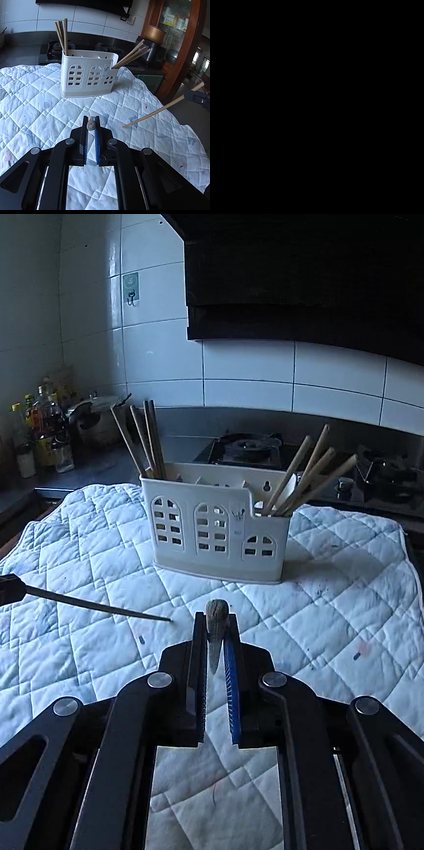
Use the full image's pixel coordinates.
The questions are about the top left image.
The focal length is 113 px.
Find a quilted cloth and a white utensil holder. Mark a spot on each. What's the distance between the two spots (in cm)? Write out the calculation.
Quilted cloth: at (26, 100), depth ≈ 31.6 cm
White utensil holder: at (89, 74), depth ≈ 33.7 cm
Offset across the image ≈ 21.4 cm
Depth offset = 33.7 - 31.6 = 2.1 cm
Straight-line distance = √(offset across the image² + depth offset²) = √(21.4² + 2.1²) = 21.5 cm
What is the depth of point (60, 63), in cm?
60.1
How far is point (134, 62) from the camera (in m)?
0.895
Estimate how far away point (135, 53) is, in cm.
31.7
